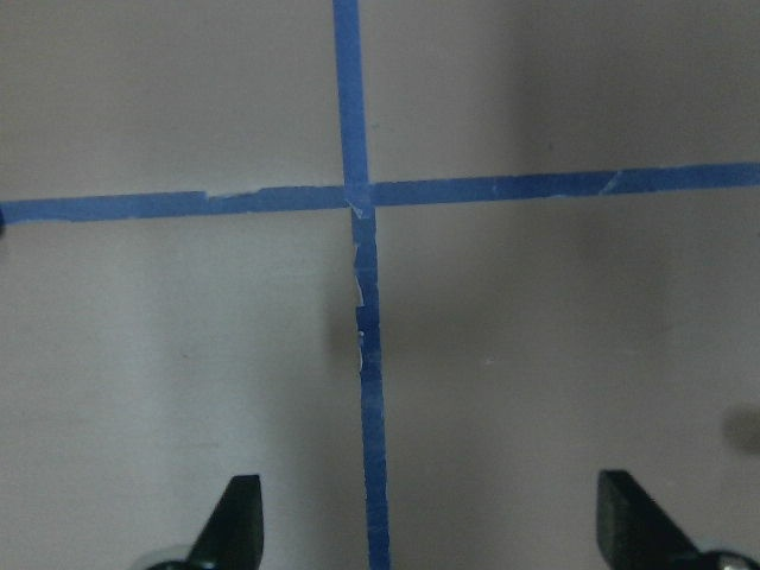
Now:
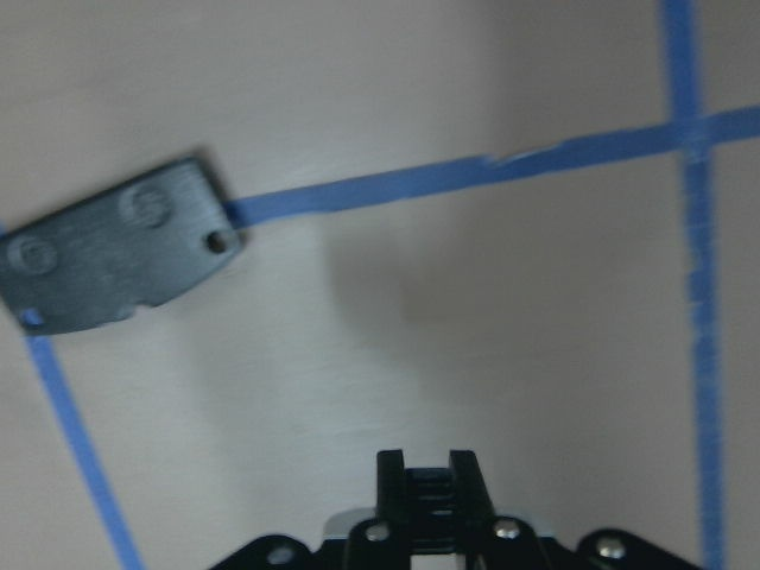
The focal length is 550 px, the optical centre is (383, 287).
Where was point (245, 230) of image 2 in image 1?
[0, 228]
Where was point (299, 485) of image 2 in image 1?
[27, 465]
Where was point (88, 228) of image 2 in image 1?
out of view
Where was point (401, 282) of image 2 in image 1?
[129, 287]
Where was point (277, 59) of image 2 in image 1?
[41, 97]
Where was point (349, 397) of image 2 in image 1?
[78, 385]
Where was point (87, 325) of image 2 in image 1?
out of view
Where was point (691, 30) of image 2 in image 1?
[355, 119]
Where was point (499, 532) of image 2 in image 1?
on the gripper
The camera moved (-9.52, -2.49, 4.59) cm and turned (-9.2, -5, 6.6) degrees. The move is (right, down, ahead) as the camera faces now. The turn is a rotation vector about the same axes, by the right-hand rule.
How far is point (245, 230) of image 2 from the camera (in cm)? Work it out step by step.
Same point in image 1: (0, 228)
Lens distortion: small
Without the rotation = (0, 228) rotated by (9.2, 5, -6.6) degrees = (51, 183)
Disparity in x = 51 − 245 = -194 px
Pixels from centre = 51 − 383 = -332 px
Depth = (focal length × move right − pixels from centre × move ahead) / disparity = (550 × (-9.52) − (-332) × 4.59) / (-194) = (-5236 − (-1523.88)) / (-194) = -3712.12 / (-194) = 19.1 cm
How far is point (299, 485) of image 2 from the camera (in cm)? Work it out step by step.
Same point in image 1: (27, 465)
Lens distortion: small
Without the rotation = (27, 465) rotated by (9.2, 5, -6.6) degrees = (120, 399)
Disparity in x = 120 − 299 = -179 px
Pixels from centre = 120 − 383 = -263 px
Depth = (focal length × move right − pixels from centre × move ahead) / disparity = (550 × (-9.52) − (-263) × 4.59) / (-179) = (-5236 − (-1207.17)) / (-179) = -4028.83 / (-179) = 22.5 cm
